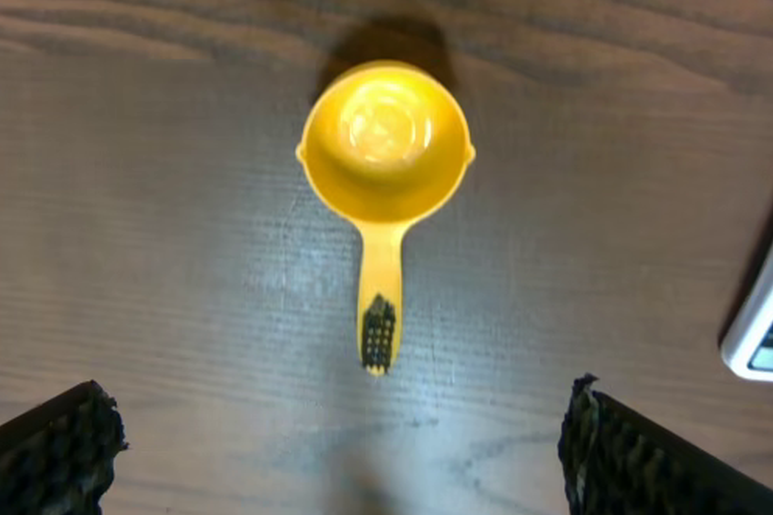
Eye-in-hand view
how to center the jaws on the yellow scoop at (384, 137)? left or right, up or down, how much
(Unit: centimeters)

1.8cm right, then 1.6cm up

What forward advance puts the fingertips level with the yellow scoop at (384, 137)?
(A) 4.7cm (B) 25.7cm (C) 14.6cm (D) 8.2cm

C

